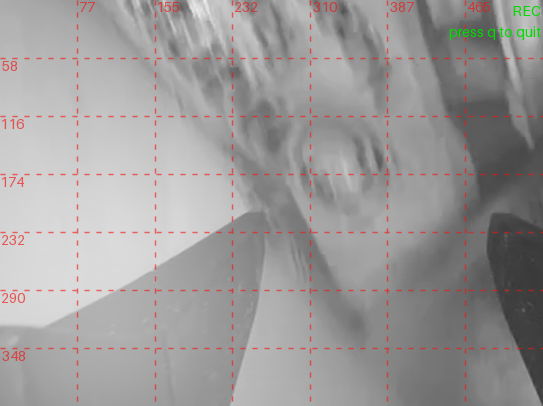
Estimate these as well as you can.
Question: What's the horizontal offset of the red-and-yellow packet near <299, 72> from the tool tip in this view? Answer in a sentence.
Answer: The arm's lateral step to align the jaws with the red-and-yellow packet near <299, 72> is 1.6 centimeters to the left.

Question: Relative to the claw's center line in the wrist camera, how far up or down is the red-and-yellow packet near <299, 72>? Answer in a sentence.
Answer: To line the gripper up with the red-and-yellow packet near <299, 72> in its own frame, it must move 3.8 centimeters up.

